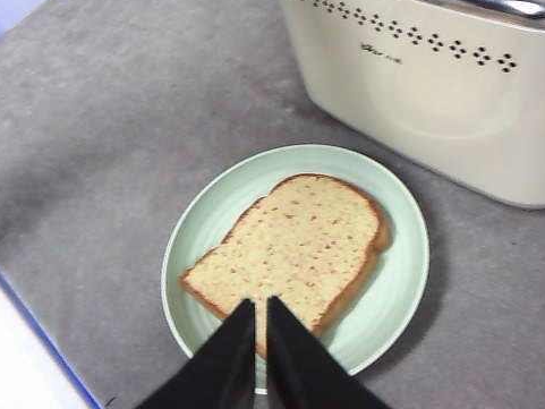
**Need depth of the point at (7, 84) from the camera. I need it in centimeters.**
That's 64.4 cm.

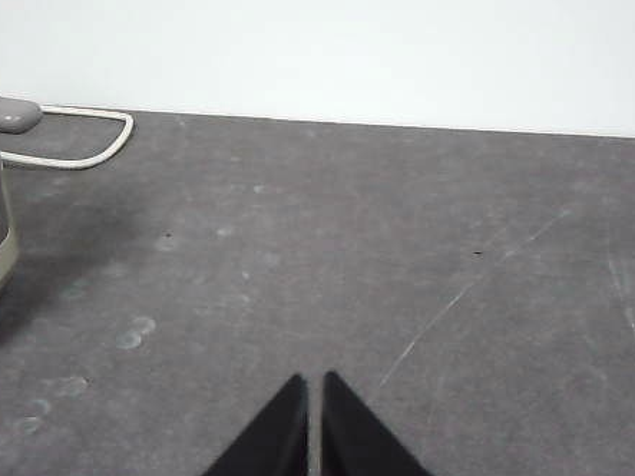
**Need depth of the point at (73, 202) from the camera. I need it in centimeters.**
That's 50.5 cm.

